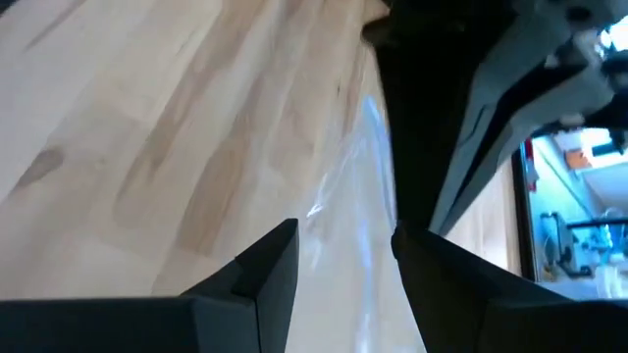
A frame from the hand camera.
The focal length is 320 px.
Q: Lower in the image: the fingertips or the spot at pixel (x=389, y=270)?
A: The spot at pixel (x=389, y=270)
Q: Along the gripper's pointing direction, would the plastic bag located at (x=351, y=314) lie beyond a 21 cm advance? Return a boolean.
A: False
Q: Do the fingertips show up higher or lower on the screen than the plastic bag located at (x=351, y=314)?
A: Higher
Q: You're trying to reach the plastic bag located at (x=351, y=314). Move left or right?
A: right
